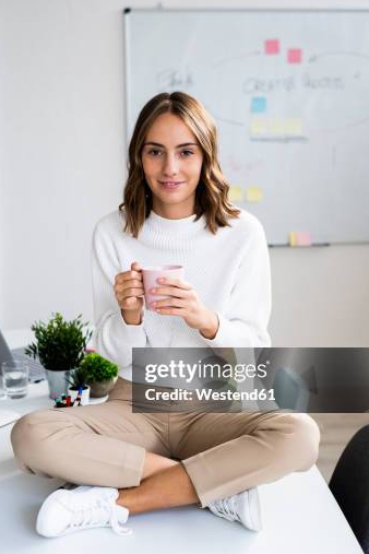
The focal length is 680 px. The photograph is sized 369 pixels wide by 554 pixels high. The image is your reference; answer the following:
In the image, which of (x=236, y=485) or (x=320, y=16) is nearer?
(x=236, y=485)

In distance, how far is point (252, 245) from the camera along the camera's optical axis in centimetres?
170

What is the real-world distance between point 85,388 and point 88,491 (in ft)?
1.36

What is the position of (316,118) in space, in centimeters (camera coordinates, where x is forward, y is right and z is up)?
(333, 65, 78)

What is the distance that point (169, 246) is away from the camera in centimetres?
171

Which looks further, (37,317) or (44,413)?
(37,317)

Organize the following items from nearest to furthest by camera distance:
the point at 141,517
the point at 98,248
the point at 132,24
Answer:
the point at 141,517, the point at 98,248, the point at 132,24

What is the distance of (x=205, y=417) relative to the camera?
1.47 m

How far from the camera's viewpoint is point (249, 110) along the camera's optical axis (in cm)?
331

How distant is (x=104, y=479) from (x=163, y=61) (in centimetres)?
243

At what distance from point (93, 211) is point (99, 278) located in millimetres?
1664

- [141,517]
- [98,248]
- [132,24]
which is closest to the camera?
[141,517]

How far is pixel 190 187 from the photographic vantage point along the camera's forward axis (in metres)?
1.70

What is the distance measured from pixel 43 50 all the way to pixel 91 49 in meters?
0.23

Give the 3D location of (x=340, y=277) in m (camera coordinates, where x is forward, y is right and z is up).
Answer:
(3.49, 0.80, 0.00)

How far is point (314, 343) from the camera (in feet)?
11.6

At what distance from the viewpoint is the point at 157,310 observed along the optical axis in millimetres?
1391

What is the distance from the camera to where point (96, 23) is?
319 cm

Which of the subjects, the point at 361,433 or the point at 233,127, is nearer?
the point at 361,433

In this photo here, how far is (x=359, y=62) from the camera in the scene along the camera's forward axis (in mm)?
3299

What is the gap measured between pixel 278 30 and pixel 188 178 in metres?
1.89

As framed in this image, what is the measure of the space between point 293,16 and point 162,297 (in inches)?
92.2

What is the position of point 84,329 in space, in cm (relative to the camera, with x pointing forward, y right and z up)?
(232, -34, -18)
